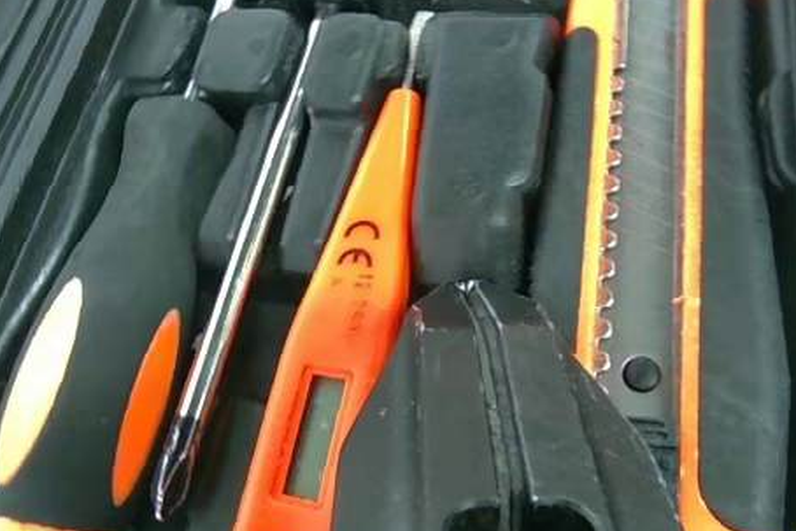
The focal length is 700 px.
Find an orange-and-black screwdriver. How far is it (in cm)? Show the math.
Pixel: (675, 318)
Edges: (533, 284), (772, 259)
Apparent size = sqrt((772 - 533)^2 + (284 - 259)^2) = 240 px
Physical size: about 3.4 cm
Distance from the camera = focal length * physical size / apparent size = 700 * 3.4 / 240 = 9.9 cm
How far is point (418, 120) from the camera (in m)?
0.117
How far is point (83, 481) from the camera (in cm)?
10.0
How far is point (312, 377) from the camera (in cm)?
10.0
